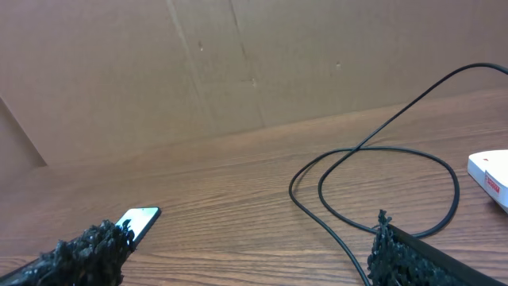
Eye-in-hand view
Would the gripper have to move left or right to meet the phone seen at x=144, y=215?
Left
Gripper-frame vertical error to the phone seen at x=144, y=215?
Down: 9.1 inches
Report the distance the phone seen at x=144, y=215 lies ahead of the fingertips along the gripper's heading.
11.0 inches
